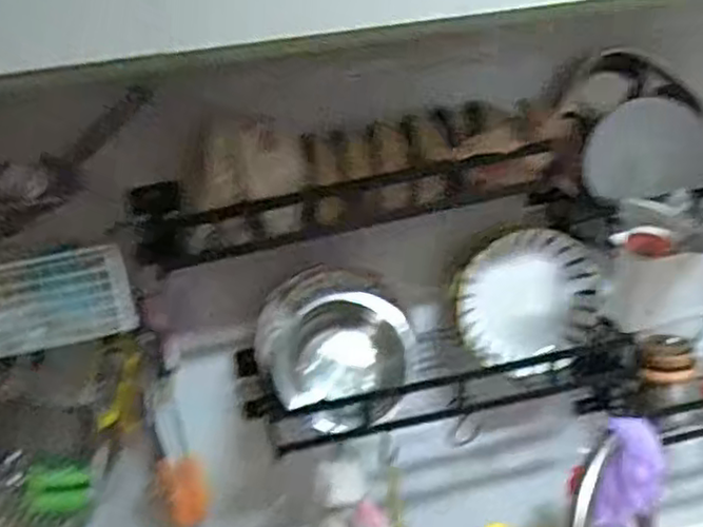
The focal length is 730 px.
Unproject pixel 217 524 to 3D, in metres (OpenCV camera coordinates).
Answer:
(-0.168, 0.328, 0.914)

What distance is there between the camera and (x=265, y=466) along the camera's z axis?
0.956 metres

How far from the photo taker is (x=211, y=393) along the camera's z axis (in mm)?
889

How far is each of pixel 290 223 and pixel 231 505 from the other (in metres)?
0.401

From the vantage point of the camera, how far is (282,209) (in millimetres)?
732

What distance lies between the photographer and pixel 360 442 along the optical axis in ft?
2.610

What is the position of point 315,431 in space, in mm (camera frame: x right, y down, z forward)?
(-38, 176, 760)

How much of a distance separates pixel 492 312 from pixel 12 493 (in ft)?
1.979

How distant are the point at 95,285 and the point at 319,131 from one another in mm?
269

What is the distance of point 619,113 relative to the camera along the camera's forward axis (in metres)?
0.898

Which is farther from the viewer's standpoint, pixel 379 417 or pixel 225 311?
pixel 225 311

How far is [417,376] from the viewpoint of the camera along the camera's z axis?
83.2cm

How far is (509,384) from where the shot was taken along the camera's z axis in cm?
82.1

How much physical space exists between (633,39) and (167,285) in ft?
2.511

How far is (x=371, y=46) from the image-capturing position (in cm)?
76.8

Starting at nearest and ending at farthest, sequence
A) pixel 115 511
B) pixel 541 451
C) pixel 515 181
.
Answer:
pixel 515 181, pixel 115 511, pixel 541 451

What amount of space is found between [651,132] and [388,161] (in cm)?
37.2

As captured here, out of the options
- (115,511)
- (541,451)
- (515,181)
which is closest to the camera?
(515,181)

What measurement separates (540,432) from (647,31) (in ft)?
2.008

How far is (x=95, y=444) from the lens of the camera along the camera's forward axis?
0.851 meters

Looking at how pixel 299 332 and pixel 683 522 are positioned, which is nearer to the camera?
pixel 299 332

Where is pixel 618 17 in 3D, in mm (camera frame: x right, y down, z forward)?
(393, -363, 1075)

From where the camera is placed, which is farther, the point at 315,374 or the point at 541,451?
the point at 541,451
